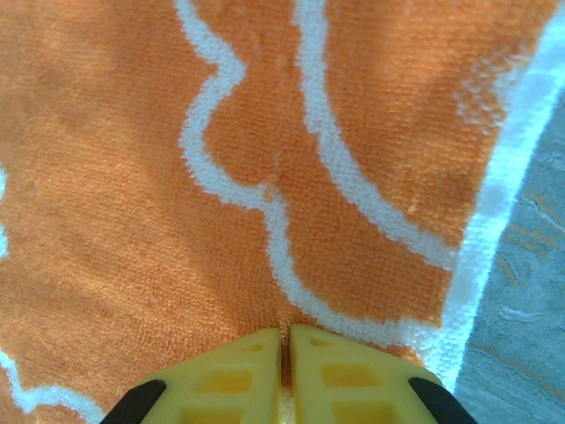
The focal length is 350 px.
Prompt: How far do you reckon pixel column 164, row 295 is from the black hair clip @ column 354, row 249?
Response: Black hair clip not found.

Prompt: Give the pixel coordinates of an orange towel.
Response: column 133, row 177

